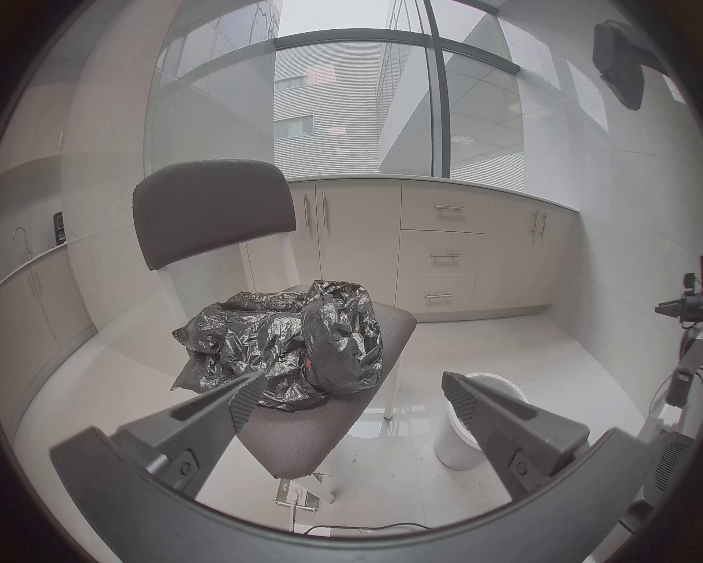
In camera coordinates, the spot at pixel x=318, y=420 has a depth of 19 cm.
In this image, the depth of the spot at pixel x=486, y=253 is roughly 85 cm.
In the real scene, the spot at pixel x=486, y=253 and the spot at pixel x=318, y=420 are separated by 104 cm, point to point.
